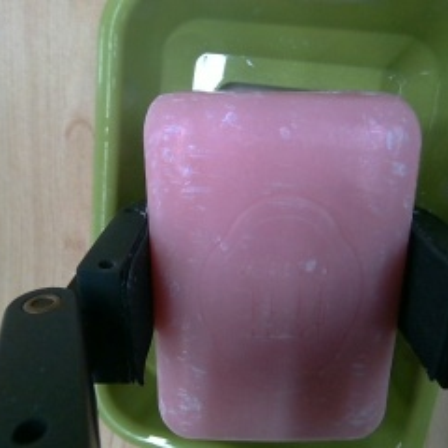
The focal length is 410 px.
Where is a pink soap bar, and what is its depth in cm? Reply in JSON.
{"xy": [280, 168], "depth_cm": 6.7}
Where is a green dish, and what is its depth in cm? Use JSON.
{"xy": [428, 51], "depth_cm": 10.4}
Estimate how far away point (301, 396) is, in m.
0.077
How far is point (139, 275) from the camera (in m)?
0.074
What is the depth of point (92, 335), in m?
0.070
